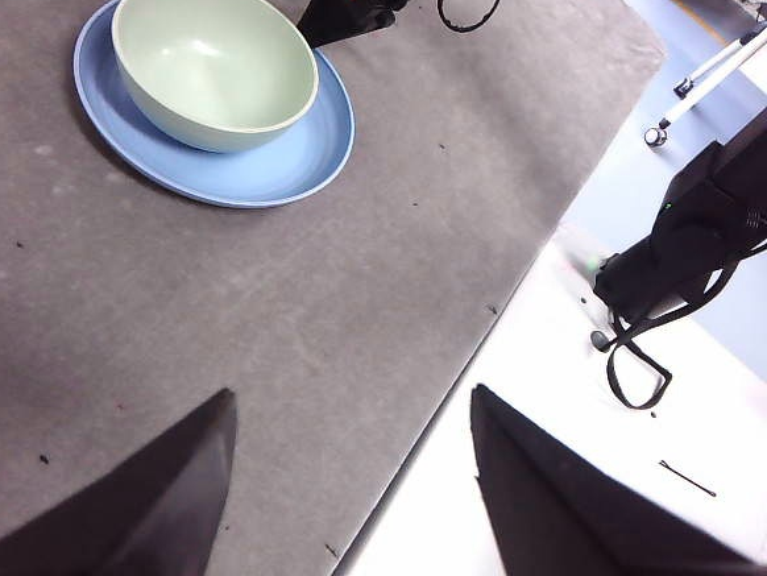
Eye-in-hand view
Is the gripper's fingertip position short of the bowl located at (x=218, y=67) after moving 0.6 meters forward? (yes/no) no
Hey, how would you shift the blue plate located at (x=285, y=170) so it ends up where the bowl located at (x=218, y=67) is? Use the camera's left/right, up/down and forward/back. left: 0.054 meters / up: 0.083 meters / forward: 0.018 meters
